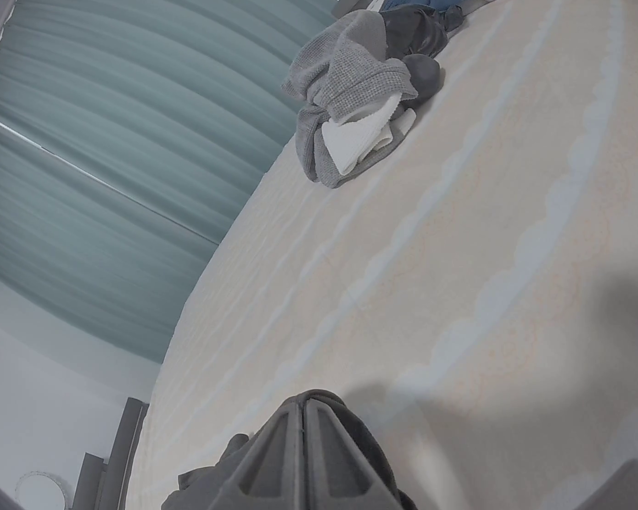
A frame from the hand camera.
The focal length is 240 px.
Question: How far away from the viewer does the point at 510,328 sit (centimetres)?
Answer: 7.8

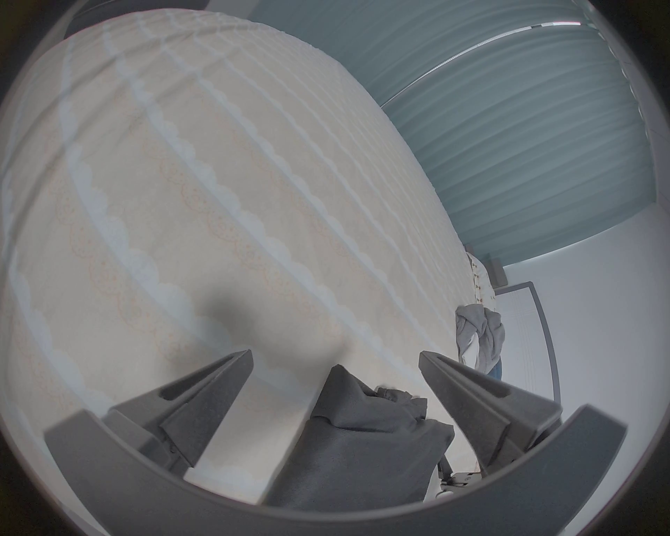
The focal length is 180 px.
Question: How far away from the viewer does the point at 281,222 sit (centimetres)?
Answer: 14.8

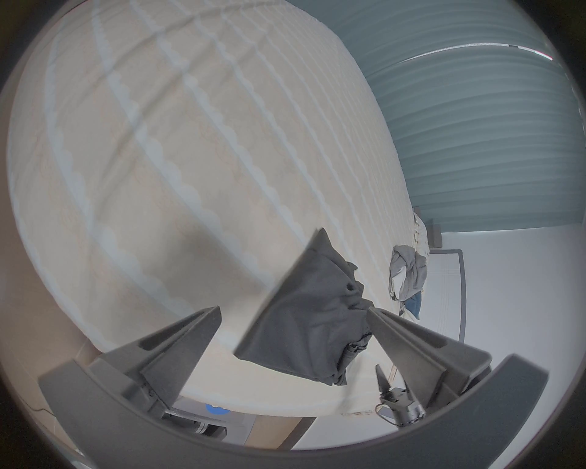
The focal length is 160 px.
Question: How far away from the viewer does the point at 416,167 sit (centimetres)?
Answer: 117.5

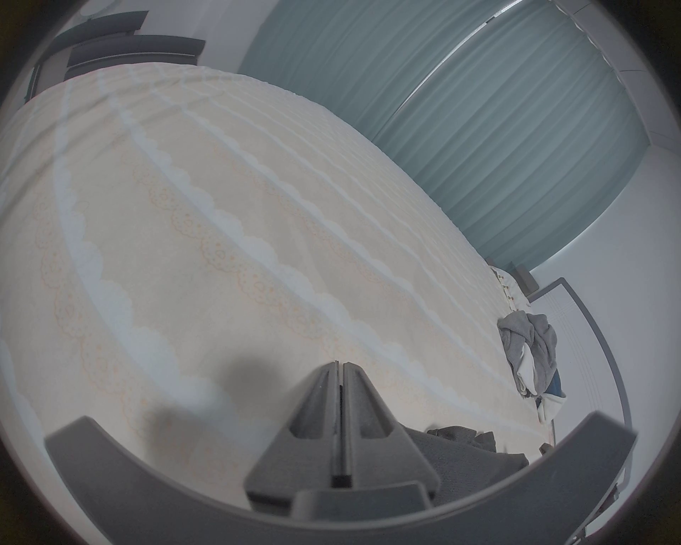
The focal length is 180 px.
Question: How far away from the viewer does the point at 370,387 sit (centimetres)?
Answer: 7.2

